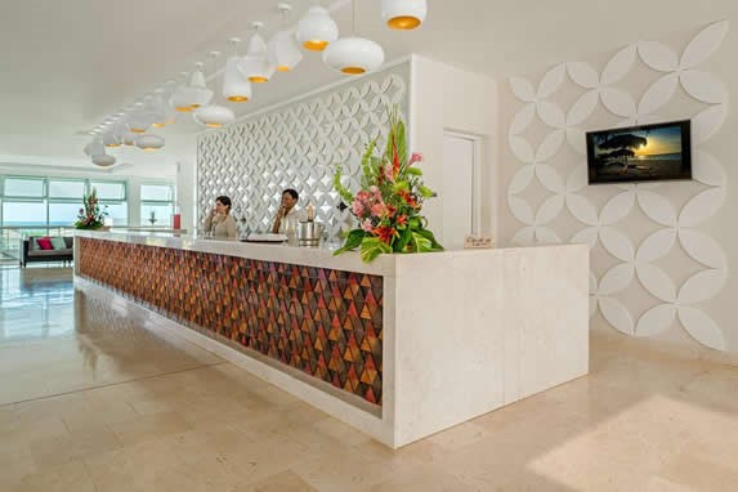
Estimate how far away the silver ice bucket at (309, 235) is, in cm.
335.7
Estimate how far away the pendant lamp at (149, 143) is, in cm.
544.5
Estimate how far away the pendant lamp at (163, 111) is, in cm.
471.1
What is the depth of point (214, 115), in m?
4.070
